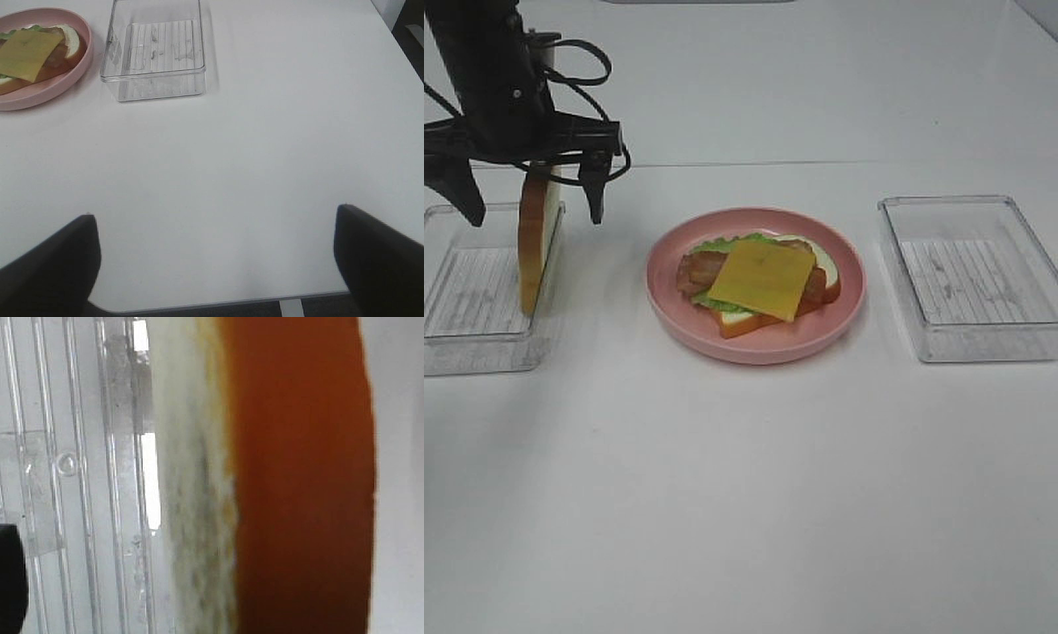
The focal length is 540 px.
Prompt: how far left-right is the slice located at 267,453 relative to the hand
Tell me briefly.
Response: Around 0.4 cm right.

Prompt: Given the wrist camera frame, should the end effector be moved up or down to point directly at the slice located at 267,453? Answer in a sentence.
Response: Nudge it up.

